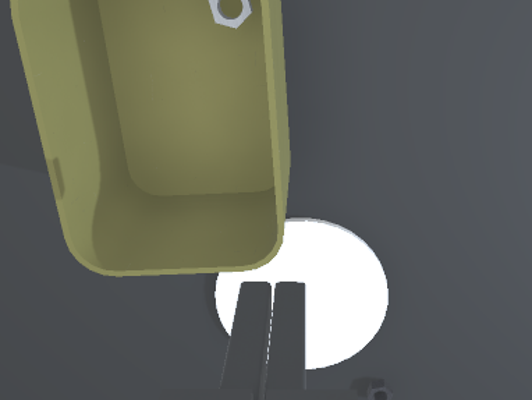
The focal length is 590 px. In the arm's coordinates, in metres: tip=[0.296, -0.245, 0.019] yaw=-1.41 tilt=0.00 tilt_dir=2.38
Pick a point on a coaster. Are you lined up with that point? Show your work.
Coaster: at (332, 287)
Spot straight below the gripper: (279, 239)
Error right in the picture: about 0.024 m
Error up in the picture: about -0.066 m
Picture right, in the arm's axes = (cos(yaw), sin(yaw)) = (cos(-1.41), sin(-1.41)) = (0.160, -0.987)
Picture up, in the arm's axes = (-sin(yaw), cos(yaw)) = (0.987, 0.160)
Move = error right * picture right + error up * picture up = 0.024 * (0.160, -0.987) + (-0.066) * (0.987, 0.160) = (-0.061, -0.034) m
Target = tip + move = (0.296, -0.245) + (-0.061, -0.034) = (0.235, -0.279) m
Distance to move = sqrt((-0.061)^2 + (-0.034)^2) = 0.070 m
Lined up (within 0.02 m)? 0.070 >= 0.02, so no
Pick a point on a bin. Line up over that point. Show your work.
Bin: at (159, 108)
Spot straight below the gripper: (279, 239)
Error right in the picture: about -0.059 m
Error up in the picture: about 0.030 m
Picture right, in the arm's axes = (cos(yaw), sin(yaw)) = (cos(-1.41), sin(-1.41)) = (0.160, -0.987)
Picture up, in the arm's axes = (-sin(yaw), cos(yaw)) = (0.987, 0.160)
Move = error right * picture right + error up * picture up = -0.059 * (0.160, -0.987) + 0.030 * (0.987, 0.160) = (0.020, 0.063) m
Target = tip + move = (0.296, -0.245) + (0.020, 0.063) = (0.316, -0.182) m
Distance to move = sqrt(0.020^2 + 0.063^2) = 0.066 m
Lined up before moving (within 0.02 m)? 0.066 >= 0.02, so no
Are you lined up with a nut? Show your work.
Nut: at (217, 10)
Spot straight below the gripper: (279, 239)
Error right in the picture: about -0.028 m
Error up in the picture: about 0.073 m
Picture right, in the arm's axes = (cos(yaw), sin(yaw)) = (cos(-1.41), sin(-1.41)) = (0.160, -0.987)
Picture up, in the arm's axes = (-sin(yaw), cos(yaw)) = (0.987, 0.160)
Move = error right * picture right + error up * picture up = -0.028 * (0.160, -0.987) + 0.073 * (0.987, 0.160) = (0.068, 0.039) m
Target = tip + move = (0.296, -0.245) + (0.068, 0.039) = (0.364, -0.206) m
Distance to move = sqrt(0.068^2 + 0.039^2) = 0.078 m
Lined up (within 0.02 m)? 0.078 >= 0.02, so no
